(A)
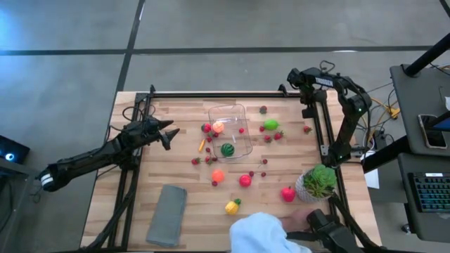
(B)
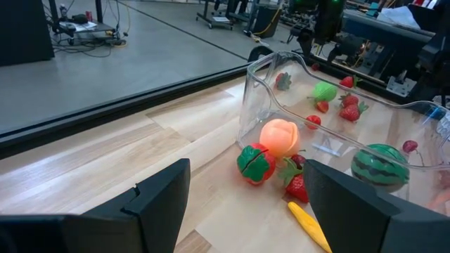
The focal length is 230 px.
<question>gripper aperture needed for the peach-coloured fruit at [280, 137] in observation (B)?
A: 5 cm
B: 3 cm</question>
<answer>A</answer>
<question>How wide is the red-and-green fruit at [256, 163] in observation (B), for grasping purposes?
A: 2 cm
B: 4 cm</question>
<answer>B</answer>
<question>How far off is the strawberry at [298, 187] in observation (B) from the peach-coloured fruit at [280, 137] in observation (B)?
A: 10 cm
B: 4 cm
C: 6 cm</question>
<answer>C</answer>
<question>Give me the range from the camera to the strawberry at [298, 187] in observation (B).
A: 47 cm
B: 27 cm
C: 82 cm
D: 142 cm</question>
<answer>B</answer>
